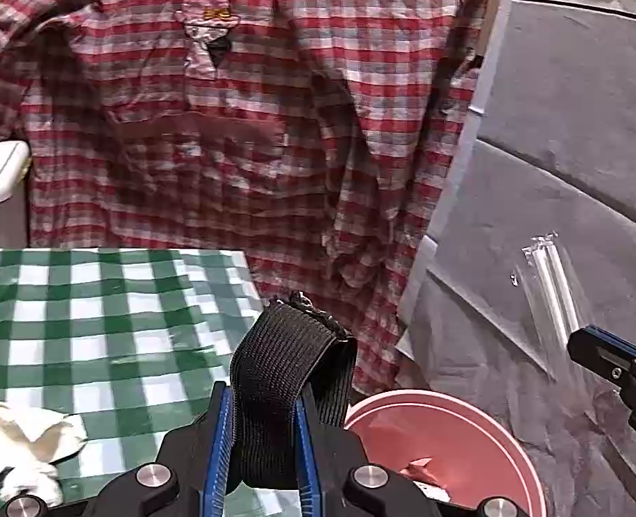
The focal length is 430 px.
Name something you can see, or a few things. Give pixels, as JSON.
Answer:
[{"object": "black elastic band", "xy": [287, 376]}]

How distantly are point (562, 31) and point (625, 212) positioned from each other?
211mm

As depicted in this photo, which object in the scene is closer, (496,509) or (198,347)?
(496,509)

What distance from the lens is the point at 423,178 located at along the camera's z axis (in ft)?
1.97

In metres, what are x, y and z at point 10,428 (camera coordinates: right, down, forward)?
(-0.213, 0.118, 0.225)

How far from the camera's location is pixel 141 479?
72 millimetres

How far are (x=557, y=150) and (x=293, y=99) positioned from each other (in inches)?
15.47

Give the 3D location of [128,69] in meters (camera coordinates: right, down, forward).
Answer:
(-0.306, -0.323, 0.616)

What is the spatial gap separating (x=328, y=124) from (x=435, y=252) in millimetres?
232

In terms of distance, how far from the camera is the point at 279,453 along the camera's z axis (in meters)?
0.12

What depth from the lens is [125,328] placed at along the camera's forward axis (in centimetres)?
37.2

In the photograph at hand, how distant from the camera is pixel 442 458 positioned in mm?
474

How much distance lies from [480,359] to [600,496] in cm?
23.3

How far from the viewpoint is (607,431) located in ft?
1.10

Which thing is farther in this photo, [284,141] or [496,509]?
[284,141]

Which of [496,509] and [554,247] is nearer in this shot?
[496,509]

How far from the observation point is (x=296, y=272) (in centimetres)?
77.8

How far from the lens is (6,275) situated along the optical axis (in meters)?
0.37
